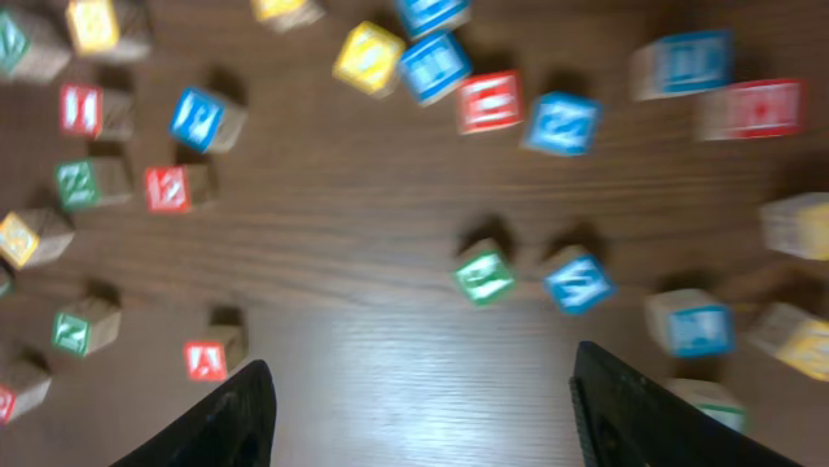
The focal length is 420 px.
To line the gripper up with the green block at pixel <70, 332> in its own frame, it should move 26.0 centimetres to the left and 13.1 centimetres down.
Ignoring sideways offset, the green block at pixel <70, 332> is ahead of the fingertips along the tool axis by 18.3 centimetres.
